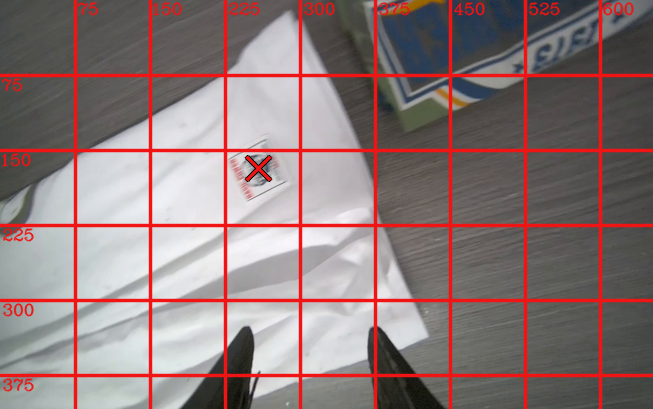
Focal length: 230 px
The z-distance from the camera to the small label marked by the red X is 0.181 meters.
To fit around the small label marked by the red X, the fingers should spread 0.037 meters.
